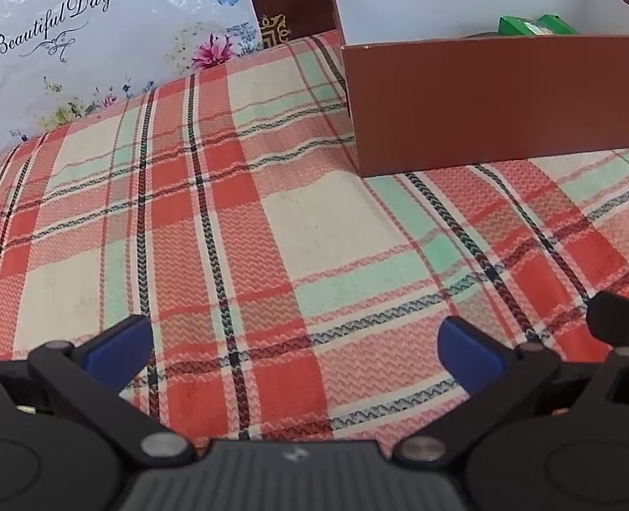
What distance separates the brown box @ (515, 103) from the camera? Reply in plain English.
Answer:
I'd estimate 25.2cm.
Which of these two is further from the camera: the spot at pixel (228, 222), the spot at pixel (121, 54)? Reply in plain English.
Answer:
The spot at pixel (121, 54) is further.
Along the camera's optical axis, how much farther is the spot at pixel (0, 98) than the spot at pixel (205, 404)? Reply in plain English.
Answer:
It's 20.5cm farther away.
